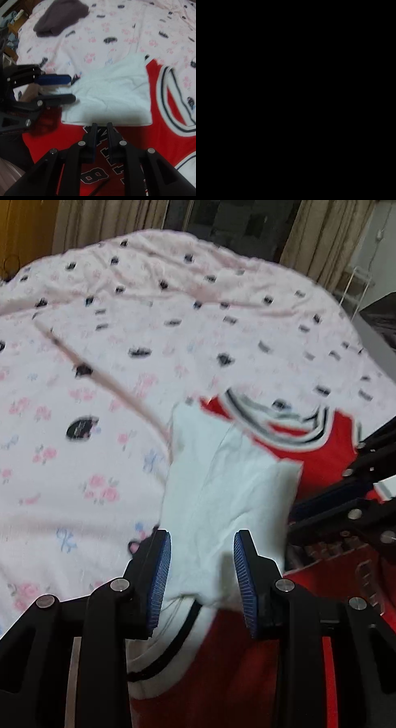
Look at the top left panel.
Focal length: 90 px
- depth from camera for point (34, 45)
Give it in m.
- 0.241 m.
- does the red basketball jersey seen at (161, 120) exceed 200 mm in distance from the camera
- No.
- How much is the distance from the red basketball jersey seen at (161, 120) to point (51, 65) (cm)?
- 24.8 cm.
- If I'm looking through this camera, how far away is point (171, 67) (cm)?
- 12.3 cm.
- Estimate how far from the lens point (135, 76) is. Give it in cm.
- 13.4 cm.
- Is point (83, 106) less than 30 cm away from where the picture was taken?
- Yes.
